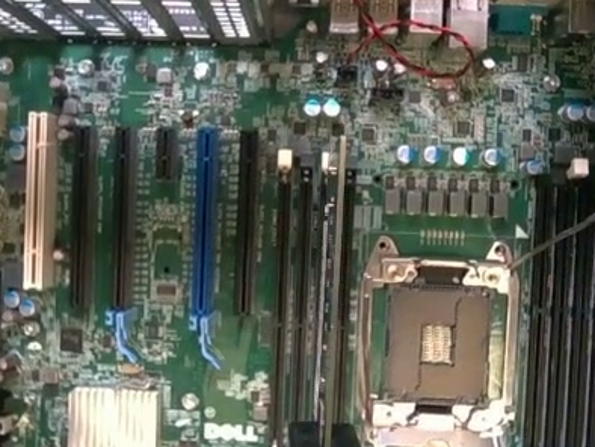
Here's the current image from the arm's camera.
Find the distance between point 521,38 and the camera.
29.1cm

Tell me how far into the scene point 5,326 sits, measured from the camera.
29.4cm

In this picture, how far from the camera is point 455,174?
29.4cm

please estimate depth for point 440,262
29.3cm

